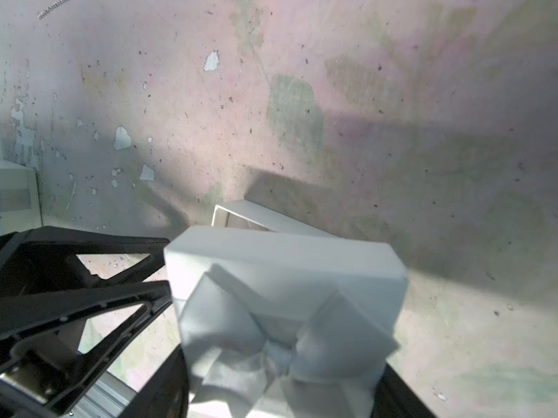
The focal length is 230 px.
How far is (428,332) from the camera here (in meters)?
0.13

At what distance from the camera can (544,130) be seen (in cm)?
10.5

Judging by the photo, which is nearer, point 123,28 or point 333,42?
point 333,42

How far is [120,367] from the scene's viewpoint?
0.25 metres

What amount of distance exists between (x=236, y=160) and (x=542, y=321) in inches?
6.94

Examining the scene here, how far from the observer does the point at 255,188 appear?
0.507 feet

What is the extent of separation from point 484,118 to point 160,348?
11.09 inches

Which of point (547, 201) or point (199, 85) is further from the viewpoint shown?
point (199, 85)

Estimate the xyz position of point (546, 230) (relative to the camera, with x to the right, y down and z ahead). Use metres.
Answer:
(0.118, 0.009, 0.110)

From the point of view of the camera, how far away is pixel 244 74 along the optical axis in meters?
0.14

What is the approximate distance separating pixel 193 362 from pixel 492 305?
0.465 ft

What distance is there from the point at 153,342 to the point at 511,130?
29.0 centimetres

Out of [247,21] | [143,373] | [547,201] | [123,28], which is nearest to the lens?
[547,201]

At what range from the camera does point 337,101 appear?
0.427ft

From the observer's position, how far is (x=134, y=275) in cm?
14.9

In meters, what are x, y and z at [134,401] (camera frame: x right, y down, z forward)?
(-0.041, 0.051, 0.063)

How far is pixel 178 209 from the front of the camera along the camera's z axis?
18.0 centimetres

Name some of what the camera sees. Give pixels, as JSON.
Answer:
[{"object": "bow-topped lid", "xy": [285, 274]}]
